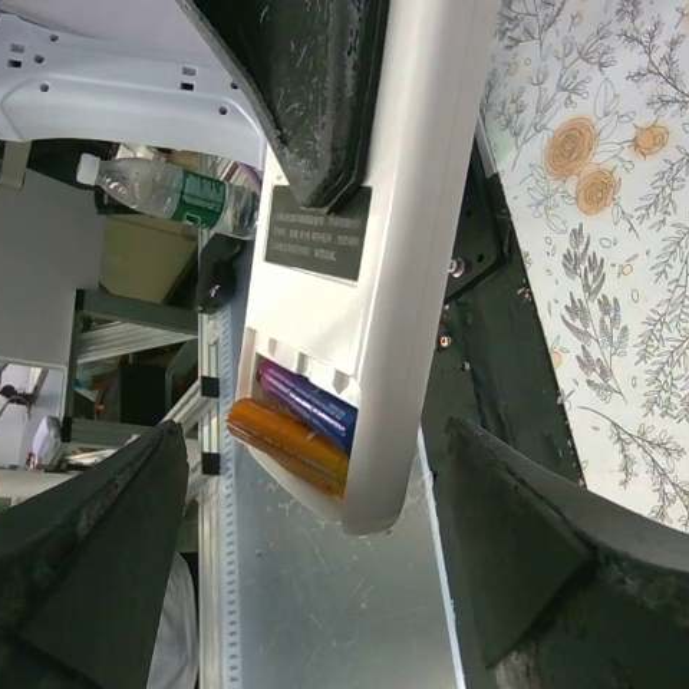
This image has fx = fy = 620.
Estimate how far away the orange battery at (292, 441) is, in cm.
13.5
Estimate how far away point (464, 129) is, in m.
0.105
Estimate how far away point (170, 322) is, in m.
2.519
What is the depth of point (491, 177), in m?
0.449
